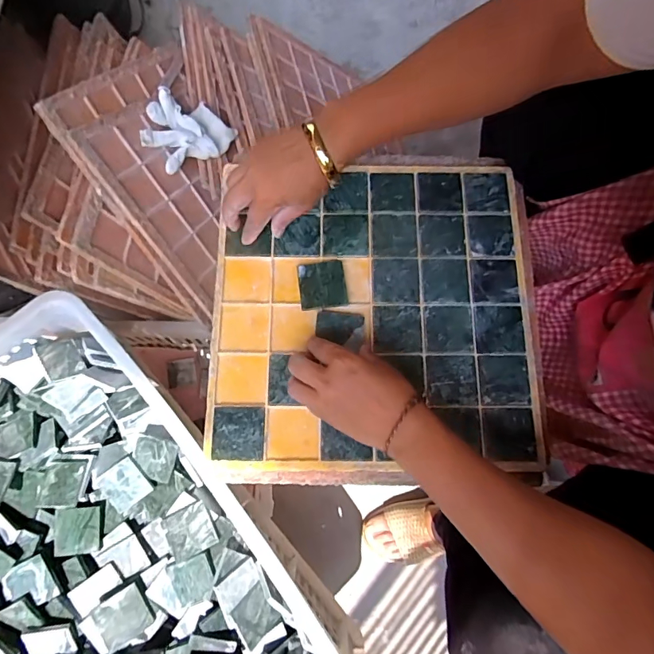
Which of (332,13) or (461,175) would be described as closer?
(461,175)

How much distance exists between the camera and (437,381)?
1.448ft

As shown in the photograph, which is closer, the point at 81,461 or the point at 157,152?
the point at 81,461

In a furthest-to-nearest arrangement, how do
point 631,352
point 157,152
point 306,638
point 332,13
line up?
point 332,13, point 157,152, point 306,638, point 631,352

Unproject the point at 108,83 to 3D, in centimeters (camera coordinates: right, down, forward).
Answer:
(-26.7, -29.8, 54.2)

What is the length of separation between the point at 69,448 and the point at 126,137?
387mm

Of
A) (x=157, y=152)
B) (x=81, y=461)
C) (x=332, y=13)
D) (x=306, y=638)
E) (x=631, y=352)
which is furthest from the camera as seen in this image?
(x=332, y=13)

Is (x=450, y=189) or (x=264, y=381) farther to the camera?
(x=450, y=189)

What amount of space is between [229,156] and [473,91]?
14.71 inches

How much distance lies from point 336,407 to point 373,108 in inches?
9.97

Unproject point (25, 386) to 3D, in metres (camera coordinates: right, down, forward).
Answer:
(-0.373, 0.073, 0.549)

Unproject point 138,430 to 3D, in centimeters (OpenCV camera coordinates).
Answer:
(-22.5, 12.3, 53.0)

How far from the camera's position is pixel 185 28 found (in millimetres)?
673

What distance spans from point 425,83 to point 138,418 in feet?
1.55

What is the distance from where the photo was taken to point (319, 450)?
43.2 cm

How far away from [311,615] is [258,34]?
0.81 metres

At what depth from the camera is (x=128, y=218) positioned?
0.54 m

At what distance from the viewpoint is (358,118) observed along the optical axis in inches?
14.76

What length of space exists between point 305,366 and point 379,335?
0.325 feet

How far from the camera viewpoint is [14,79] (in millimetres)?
547

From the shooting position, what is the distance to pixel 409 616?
703 millimetres

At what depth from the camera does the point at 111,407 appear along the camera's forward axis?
0.55m

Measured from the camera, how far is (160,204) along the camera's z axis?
572mm
